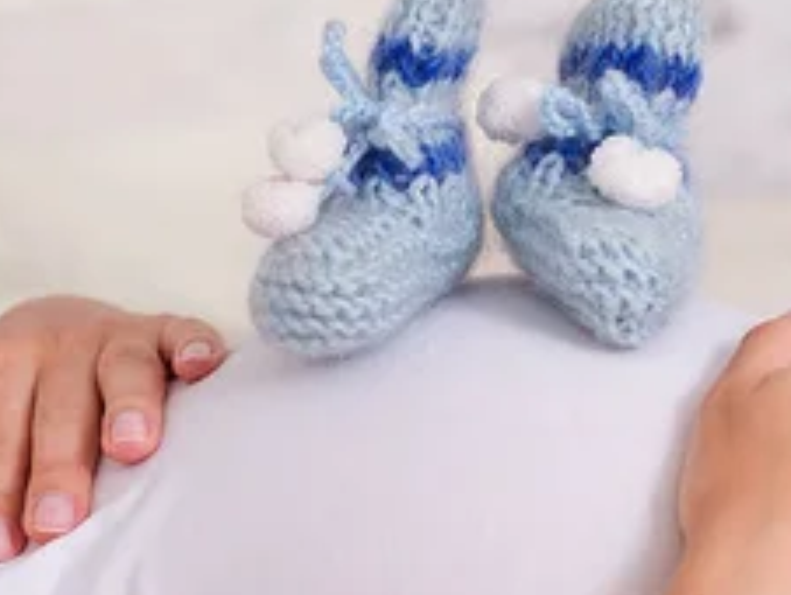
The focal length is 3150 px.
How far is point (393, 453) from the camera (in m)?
0.81
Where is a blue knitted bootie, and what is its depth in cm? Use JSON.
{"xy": [372, 183], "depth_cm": 85.0}
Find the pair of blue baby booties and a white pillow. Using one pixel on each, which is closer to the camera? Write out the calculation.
Pair of blue baby booties: at (421, 180), depth ≈ 84.9 cm
White pillow: at (26, 92), depth ≈ 128.8 cm
Compare the depths: 84.9 < 128.8
Closer: pair of blue baby booties
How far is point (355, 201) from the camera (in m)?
0.85
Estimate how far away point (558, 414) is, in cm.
81.2
